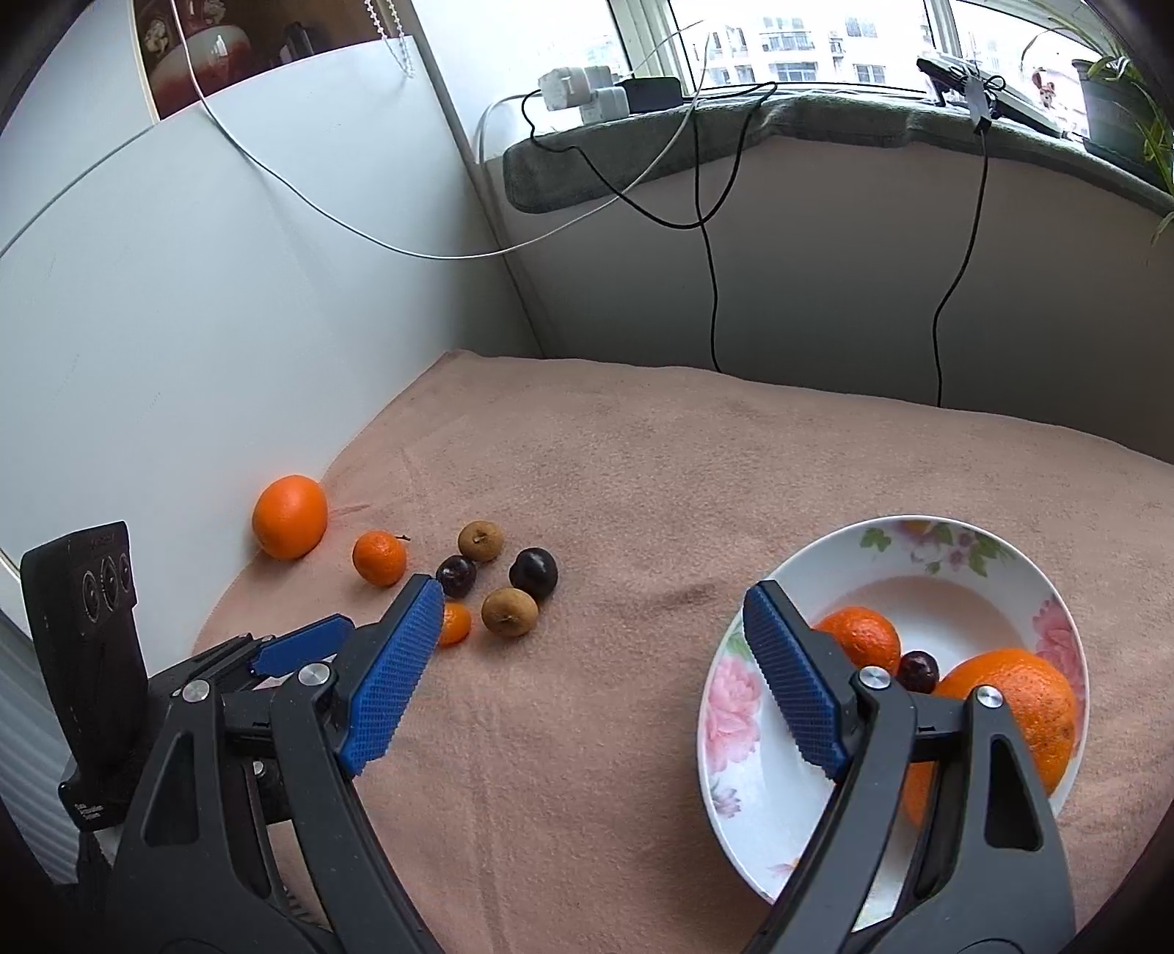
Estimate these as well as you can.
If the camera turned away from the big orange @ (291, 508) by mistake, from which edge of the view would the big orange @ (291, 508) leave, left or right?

left

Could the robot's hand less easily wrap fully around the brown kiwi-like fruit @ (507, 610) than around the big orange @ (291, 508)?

no

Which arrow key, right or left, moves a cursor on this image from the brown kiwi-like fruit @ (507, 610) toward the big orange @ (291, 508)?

left

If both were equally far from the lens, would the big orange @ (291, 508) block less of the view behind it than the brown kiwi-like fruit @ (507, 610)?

no

